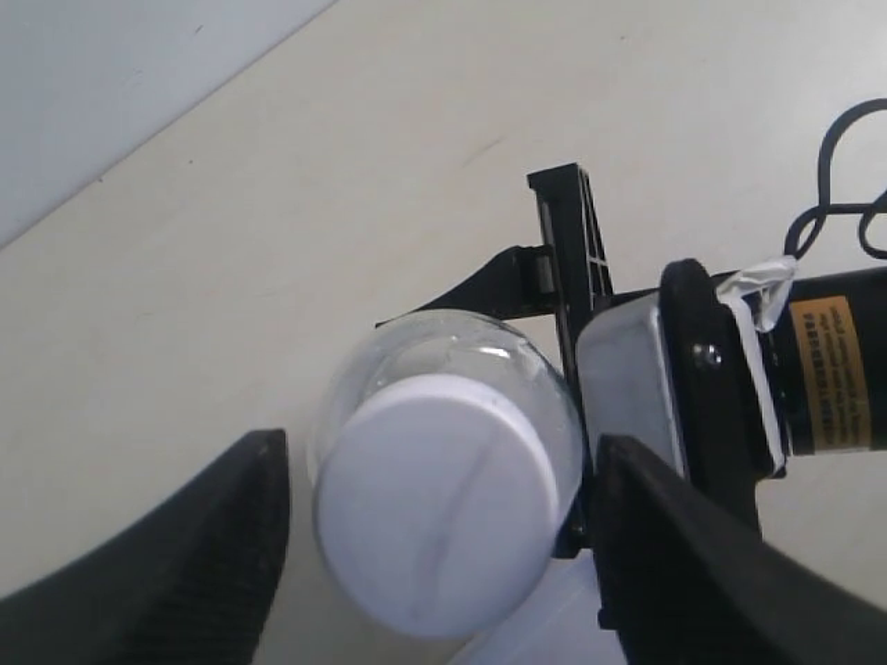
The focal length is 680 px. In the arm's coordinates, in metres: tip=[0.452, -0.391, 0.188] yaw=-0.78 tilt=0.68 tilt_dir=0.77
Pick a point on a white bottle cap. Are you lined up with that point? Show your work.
White bottle cap: at (440, 507)
Where the gripper would land if it went straight down: (450, 483)
Error right in the image ~ -0.001 m
Error up in the image ~ -0.004 m
Image right, in the arm's axes = (cos(yaw), sin(yaw)) = (cos(-0.78), sin(-0.78)) = (0.711, -0.703)
Image up, in the arm's axes = (-sin(yaw), cos(yaw)) = (0.703, 0.711)
Move = error right * image right + error up * image up = -0.001 * (0.711, -0.703) + (-0.004) * (0.703, 0.711) = (-0.004, -0.002) m
New position = tip + move = (0.452, -0.391) + (-0.004, -0.002) = (0.448, -0.393) m
Length of the move = sqrt((-0.004)**2 + (-0.002)**2) = 0.004 m
Lined up (within 0.02 m)? 0.004 < 0.02, so yes
